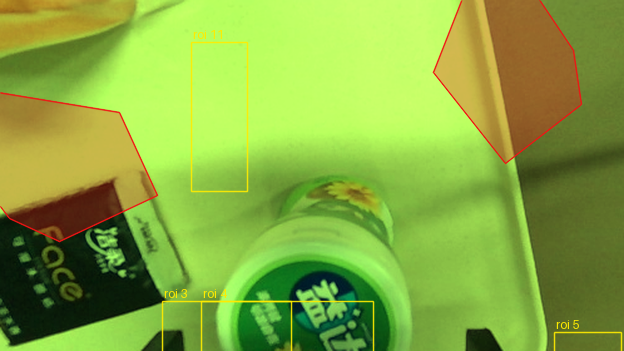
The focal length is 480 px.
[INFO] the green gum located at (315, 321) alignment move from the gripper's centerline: Left 0.1 inches, up 0.6 inches.
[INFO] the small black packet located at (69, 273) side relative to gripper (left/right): Left.
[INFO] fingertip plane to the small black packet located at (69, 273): 1.4 inches.
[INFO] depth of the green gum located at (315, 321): 5.2 inches.
